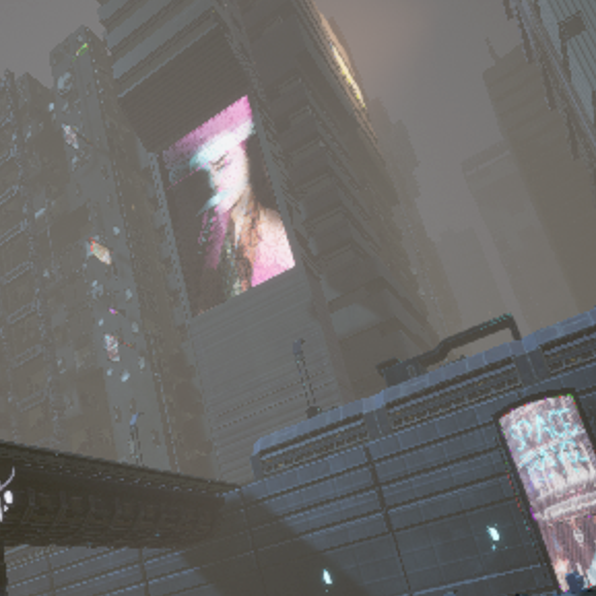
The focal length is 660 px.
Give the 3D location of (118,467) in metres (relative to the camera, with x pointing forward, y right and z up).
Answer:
(21.62, -6.24, -5.83)

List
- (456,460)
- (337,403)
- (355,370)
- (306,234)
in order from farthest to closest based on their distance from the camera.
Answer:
1. (306,234)
2. (355,370)
3. (337,403)
4. (456,460)

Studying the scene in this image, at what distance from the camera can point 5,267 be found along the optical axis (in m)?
58.6

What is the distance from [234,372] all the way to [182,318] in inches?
360

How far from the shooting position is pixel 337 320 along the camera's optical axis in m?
44.8

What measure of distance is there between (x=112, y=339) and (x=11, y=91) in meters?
28.6

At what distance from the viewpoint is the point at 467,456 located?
24672 millimetres

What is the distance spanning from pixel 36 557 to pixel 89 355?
21.5 meters

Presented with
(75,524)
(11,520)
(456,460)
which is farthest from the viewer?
(456,460)

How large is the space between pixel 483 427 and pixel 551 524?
13.4 feet

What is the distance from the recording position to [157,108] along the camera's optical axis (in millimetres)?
51908

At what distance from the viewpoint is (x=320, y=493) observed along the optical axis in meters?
26.4

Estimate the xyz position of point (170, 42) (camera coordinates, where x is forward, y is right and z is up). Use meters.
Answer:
(51.72, -9.69, 18.01)

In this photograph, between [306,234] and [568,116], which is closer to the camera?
[306,234]

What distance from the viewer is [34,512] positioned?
1848 centimetres

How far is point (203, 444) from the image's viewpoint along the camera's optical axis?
46667 millimetres

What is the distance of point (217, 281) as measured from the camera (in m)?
67.2

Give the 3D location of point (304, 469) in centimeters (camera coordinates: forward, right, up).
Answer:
(2709, 21, -723)

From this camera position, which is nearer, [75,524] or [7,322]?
[75,524]

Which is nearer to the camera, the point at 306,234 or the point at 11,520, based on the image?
the point at 11,520

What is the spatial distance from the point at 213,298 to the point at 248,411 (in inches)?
910

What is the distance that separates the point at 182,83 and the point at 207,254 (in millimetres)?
20003

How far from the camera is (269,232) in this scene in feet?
229
